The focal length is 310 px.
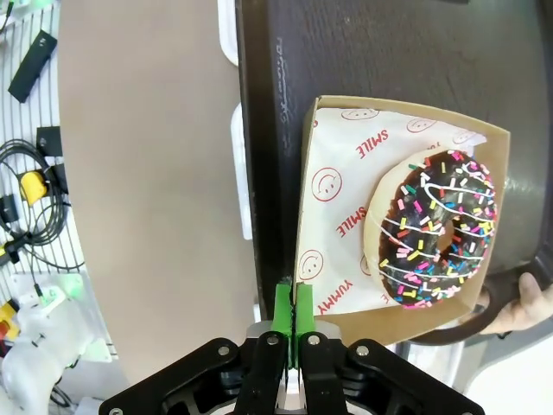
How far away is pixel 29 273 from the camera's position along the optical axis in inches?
21.83

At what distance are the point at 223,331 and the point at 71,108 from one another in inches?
15.87

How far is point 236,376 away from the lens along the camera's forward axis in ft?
0.309

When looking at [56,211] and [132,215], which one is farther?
[56,211]

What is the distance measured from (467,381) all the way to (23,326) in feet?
3.280

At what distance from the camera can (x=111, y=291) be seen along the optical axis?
0.432m

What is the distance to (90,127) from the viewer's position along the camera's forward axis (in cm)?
36.8

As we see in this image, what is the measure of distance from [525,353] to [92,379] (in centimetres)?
210.7

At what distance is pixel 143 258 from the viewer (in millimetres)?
421

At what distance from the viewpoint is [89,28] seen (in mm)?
329

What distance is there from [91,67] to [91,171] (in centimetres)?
14.7

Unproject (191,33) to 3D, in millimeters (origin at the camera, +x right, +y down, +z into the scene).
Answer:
(-111, -233, 347)

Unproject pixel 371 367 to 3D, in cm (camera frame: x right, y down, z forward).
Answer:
(2.9, 4.7, 8.5)

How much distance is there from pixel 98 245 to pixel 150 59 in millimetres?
275

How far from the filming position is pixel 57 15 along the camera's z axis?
16.79 inches

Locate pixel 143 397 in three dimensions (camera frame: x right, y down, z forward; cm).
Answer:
(-3.7, 5.1, 7.1)

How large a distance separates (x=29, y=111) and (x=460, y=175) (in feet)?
2.363

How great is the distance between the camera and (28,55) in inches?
16.87

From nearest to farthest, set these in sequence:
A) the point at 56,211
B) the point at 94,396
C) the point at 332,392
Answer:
the point at 332,392, the point at 56,211, the point at 94,396

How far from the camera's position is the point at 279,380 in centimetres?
8.1

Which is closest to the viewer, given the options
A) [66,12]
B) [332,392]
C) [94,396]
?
[332,392]

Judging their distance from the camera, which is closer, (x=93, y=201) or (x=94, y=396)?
(x=93, y=201)

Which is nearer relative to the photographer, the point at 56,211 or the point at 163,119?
the point at 163,119
